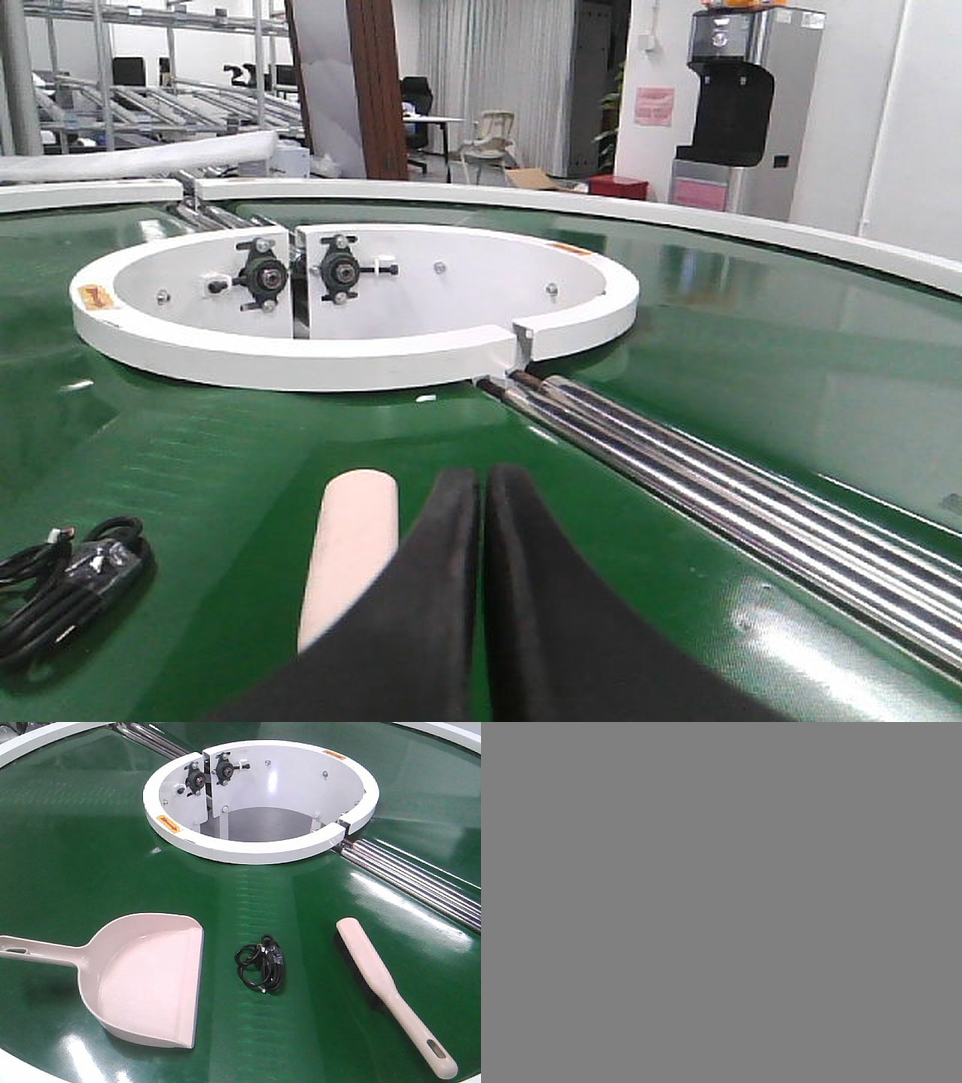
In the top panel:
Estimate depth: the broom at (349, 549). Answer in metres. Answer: Depth: 0.335 m.
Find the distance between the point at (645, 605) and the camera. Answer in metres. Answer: Somewhere near 0.398 m.
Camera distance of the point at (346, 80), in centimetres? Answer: It's 204.0 cm away.
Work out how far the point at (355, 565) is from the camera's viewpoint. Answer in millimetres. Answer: Looks like 324 mm.
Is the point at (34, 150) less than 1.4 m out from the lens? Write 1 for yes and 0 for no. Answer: 0
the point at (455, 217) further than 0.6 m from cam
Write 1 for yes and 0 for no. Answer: 1
